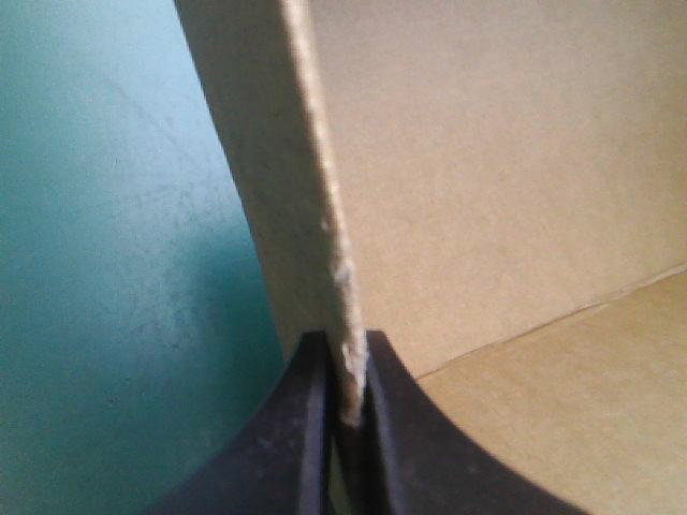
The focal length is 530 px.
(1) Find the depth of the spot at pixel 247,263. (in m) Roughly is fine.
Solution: 0.32
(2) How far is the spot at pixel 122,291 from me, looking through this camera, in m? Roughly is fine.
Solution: 0.30
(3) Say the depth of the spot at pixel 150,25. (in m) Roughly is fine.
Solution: 0.33
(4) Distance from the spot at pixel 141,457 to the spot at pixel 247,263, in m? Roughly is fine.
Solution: 0.12
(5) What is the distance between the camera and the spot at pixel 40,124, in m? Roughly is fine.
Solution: 0.30
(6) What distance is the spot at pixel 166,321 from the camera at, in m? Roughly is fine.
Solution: 0.30
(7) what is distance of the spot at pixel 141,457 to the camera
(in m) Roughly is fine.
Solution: 0.28
